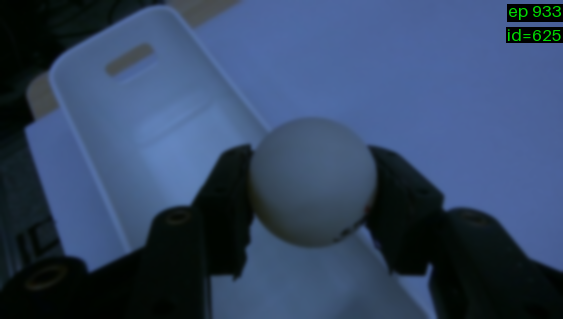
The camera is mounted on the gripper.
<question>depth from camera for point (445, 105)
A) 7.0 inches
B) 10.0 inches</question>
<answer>B</answer>
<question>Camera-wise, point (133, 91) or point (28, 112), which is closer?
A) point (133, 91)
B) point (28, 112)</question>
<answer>A</answer>
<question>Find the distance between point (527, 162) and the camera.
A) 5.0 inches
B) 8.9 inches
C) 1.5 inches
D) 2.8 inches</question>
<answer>B</answer>
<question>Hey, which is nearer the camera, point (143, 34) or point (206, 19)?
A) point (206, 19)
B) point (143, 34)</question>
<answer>B</answer>
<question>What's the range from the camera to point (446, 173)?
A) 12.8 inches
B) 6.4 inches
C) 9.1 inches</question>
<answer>C</answer>
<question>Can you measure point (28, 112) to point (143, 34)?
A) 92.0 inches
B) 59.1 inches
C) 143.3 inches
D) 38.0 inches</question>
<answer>B</answer>
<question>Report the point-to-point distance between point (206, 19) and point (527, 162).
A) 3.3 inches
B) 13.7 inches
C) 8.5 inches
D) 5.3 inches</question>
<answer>B</answer>
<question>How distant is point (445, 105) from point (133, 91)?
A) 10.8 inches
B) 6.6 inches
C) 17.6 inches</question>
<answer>A</answer>
